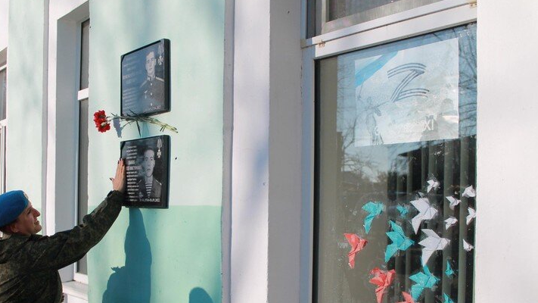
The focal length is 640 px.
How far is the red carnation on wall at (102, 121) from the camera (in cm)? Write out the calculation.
Opposite edges: (96, 111), (106, 132)
Physical size ~ 12.9 cm
Apparent size = sqrt((106 - 96)**2 + (132 - 111)**2) = 23 px
Distance from the camera = focal length * physical size / apparent size = 640 * 12.9 / 23 = 359.0 cm
